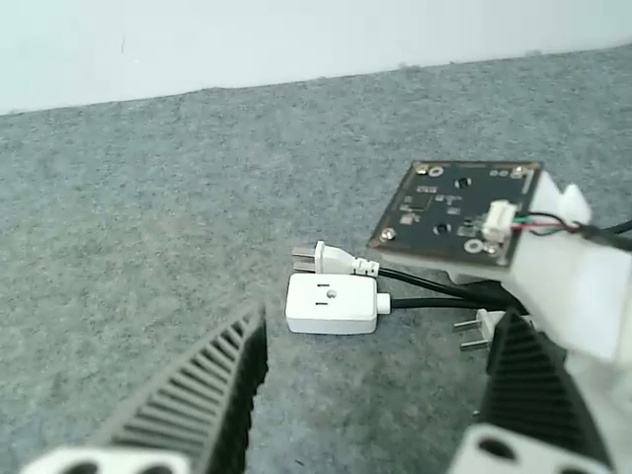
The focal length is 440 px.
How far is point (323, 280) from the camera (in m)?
0.25
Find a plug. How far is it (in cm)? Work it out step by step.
Location: (326, 303)
Opposite edges: (287, 302), (389, 306)
Apparent span = √((389 − 287)² + (306 − 302)²) = 102 px
True span ≈ 5.6 cm
Distance = focal length × true span ÷ apparent span = 440 × 5.6 ÷ 102 = 24.2 cm
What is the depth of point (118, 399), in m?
0.24
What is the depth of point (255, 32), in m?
0.40
